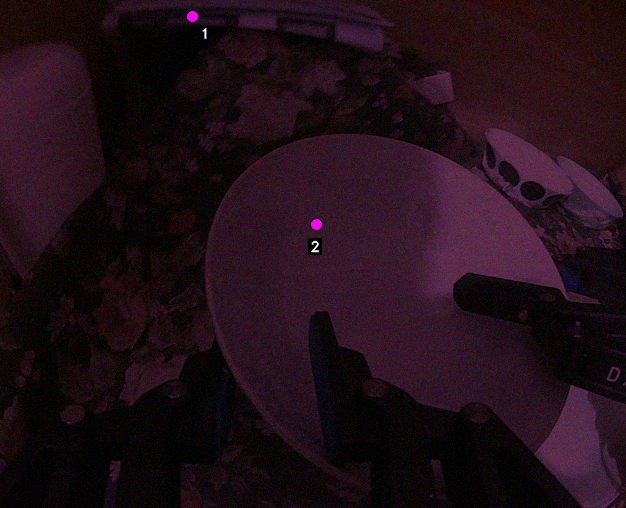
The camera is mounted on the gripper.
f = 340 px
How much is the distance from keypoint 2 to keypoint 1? ~16.8 cm
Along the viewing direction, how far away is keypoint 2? ~15.5 cm
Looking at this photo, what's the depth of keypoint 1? ~17.9 cm
